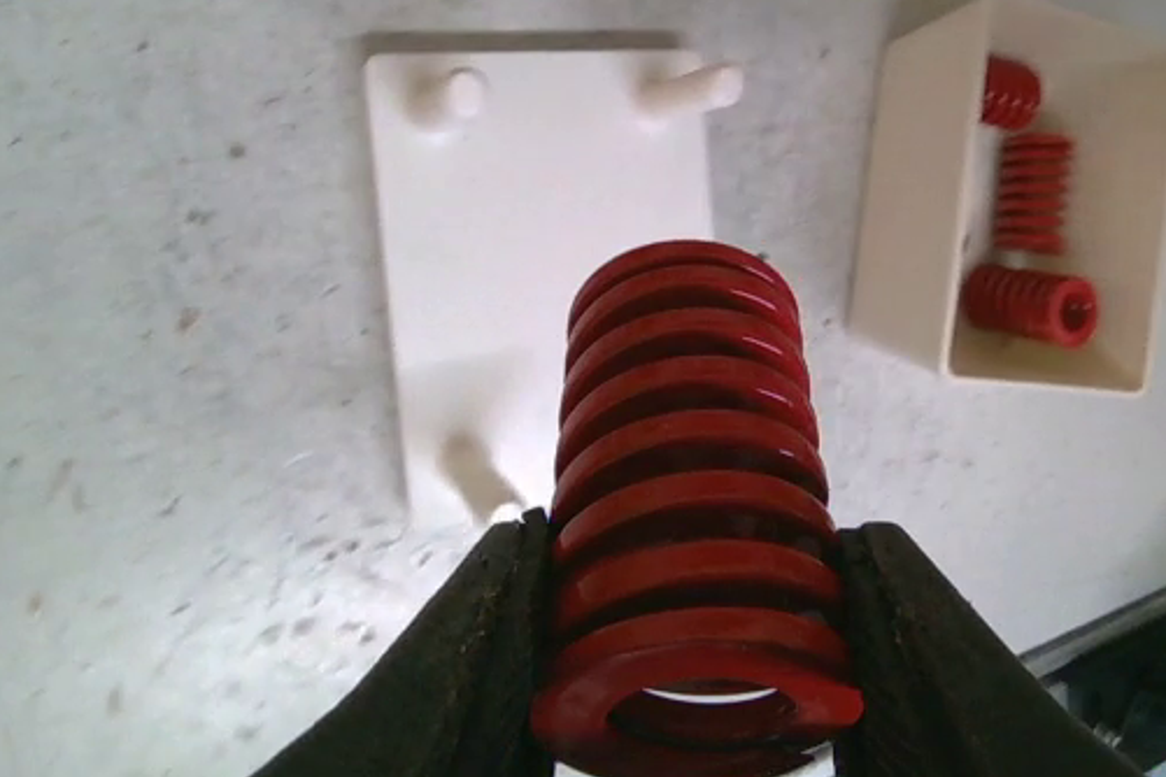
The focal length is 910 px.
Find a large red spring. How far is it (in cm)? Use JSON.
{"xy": [699, 673], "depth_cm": 7.5}
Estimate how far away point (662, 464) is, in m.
0.090
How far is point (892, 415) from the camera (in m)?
0.402
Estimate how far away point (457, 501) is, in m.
0.316
